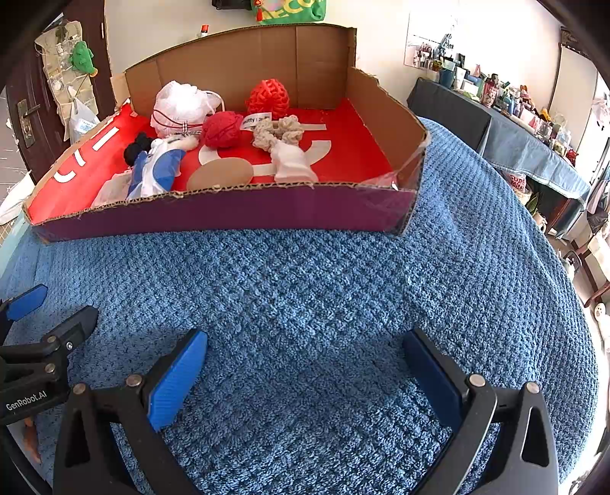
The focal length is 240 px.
far object the spot at pixel (273, 226) vs the spot at pixel (437, 199)	The spot at pixel (437, 199).
line length the spot at pixel (346, 283) to the spot at pixel (273, 226)	5.5 centimetres.
the spot at pixel (255, 160) depth (from camera)	19.2 centimetres.
nearer to lens (the spot at pixel (346, 283) / the spot at pixel (268, 175))	The spot at pixel (346, 283).
viewer distance to the spot at pixel (482, 283)	11.8 centimetres.
the spot at pixel (166, 123) depth estimate	21.8 centimetres.
